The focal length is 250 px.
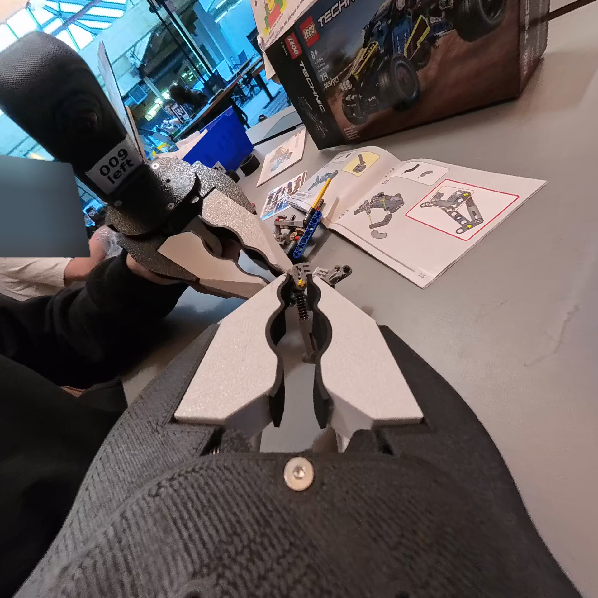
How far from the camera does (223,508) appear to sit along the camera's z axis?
4.5cm

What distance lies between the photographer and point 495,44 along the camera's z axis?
199 millimetres

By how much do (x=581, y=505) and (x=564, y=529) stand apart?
0.41 inches

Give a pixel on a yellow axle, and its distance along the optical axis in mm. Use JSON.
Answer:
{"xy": [322, 194], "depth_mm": 262}

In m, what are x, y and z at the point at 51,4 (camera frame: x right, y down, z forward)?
(-3.909, -4.652, 3.964)

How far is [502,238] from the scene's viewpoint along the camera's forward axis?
6.22 inches

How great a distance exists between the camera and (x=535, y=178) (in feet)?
0.551

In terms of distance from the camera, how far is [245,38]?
14.648 ft

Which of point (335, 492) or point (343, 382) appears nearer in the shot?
point (335, 492)

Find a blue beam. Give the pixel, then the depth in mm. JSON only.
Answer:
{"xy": [306, 236], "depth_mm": 254}

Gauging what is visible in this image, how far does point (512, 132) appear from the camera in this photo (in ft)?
0.663

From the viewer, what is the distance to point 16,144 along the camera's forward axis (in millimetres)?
4229

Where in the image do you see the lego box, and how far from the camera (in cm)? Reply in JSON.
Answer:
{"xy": [420, 64], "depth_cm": 23.5}

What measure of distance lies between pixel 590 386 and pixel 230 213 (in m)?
0.211

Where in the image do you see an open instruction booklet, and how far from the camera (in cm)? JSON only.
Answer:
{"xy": [437, 220], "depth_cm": 19.3}

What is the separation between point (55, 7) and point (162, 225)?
709.5 cm

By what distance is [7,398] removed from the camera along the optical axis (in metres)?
0.230

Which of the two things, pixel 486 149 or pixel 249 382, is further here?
pixel 486 149

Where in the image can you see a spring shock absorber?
[302, 307]

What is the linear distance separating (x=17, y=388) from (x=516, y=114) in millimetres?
514

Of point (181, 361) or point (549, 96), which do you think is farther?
point (549, 96)

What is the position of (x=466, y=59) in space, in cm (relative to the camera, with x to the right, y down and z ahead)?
(14.3, -20.6, 21.5)
